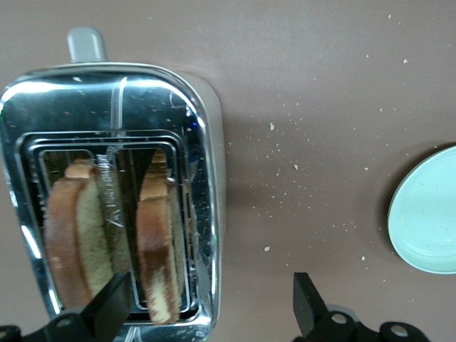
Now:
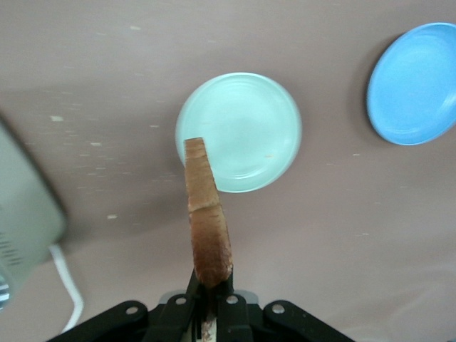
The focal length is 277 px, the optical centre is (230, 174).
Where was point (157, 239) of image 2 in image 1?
hidden
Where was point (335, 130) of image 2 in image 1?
out of view
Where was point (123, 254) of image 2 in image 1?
[252, 292]
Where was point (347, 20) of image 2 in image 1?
out of view
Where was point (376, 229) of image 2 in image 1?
out of view
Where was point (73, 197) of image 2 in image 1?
[237, 214]
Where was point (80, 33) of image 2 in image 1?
[345, 47]
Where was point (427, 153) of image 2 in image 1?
out of view
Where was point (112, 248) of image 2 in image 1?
[245, 281]
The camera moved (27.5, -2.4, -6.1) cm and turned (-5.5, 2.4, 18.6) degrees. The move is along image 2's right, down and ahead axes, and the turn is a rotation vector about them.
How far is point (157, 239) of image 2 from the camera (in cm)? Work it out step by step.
Match in image 1: hidden, so can't triangulate
Depth by eye: about 52.5 cm
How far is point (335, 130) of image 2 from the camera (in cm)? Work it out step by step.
Match in image 1: out of view, so can't triangulate
Depth by eye: about 49.4 cm
